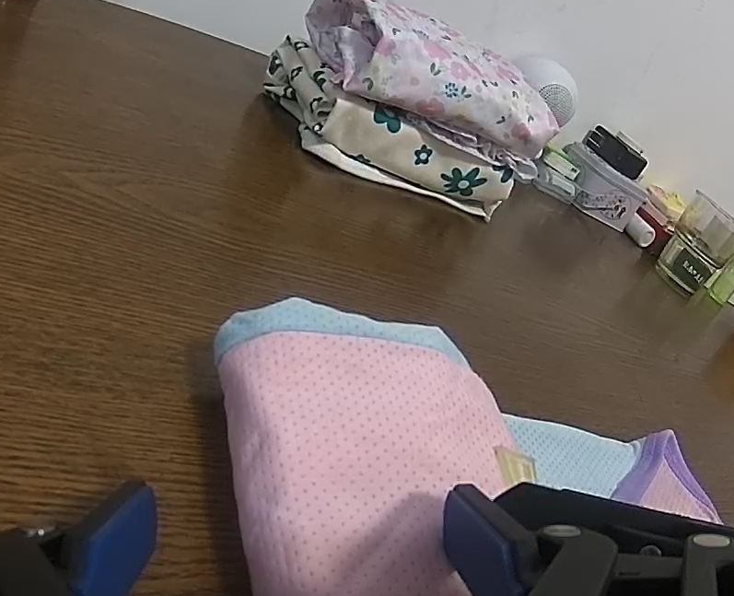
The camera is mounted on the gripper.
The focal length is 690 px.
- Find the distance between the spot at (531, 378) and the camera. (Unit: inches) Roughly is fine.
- About 14 inches.
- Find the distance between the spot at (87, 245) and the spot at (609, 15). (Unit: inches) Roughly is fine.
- About 27 inches.
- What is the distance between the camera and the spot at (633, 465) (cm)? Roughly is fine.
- About 32 centimeters.
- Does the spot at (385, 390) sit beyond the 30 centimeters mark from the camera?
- No.
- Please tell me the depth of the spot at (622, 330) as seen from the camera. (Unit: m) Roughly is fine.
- About 0.50 meters.
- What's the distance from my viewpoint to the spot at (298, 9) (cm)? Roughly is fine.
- About 62 centimeters.
